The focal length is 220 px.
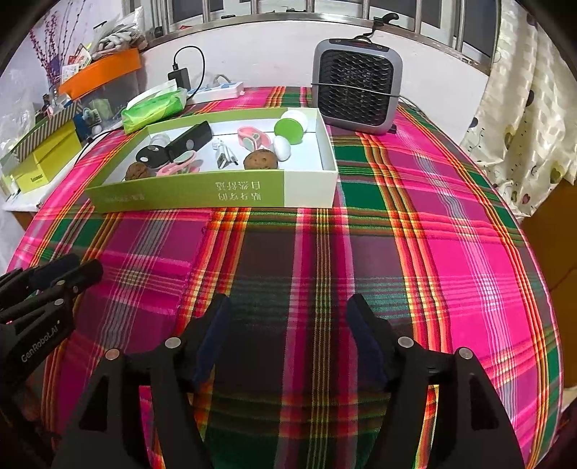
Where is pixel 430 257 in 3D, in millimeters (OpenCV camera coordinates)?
(108, 12, 142)

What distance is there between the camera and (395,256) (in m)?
0.14

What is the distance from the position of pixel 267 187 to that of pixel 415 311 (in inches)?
5.17

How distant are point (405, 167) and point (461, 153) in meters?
0.18

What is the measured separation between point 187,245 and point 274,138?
0.423ft

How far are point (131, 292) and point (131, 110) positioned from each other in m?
0.40

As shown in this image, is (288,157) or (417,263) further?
(288,157)

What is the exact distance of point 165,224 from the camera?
0.17m

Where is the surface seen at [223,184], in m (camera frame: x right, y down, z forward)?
(-0.046, -0.042, 0.153)

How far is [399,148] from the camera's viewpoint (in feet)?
0.81

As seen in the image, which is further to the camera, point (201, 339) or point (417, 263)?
point (417, 263)

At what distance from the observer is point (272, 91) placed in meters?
0.43

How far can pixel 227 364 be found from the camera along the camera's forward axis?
4.03 inches

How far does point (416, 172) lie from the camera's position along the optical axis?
214 mm

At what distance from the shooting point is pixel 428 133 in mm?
310

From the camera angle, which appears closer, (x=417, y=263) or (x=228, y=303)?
(x=228, y=303)

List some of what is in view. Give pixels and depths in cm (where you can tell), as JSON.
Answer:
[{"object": "black charger block", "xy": [189, 141], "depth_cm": 21.8}, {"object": "white USB cable", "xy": [224, 155]}, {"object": "shallow green-and-white box", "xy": [180, 193], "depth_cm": 15.9}, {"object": "grey fan heater", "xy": [357, 90], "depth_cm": 22.2}]

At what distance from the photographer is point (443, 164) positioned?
0.23 meters
